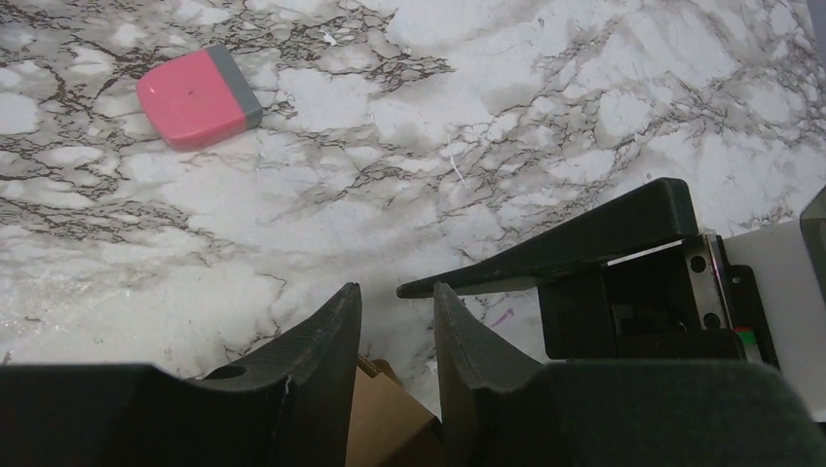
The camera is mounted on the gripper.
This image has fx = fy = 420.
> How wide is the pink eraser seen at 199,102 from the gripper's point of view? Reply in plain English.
The pink eraser seen at 199,102 has a width of 52 millimeters.
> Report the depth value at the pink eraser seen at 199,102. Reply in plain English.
The pink eraser seen at 199,102 appears at a camera distance of 217 millimeters.
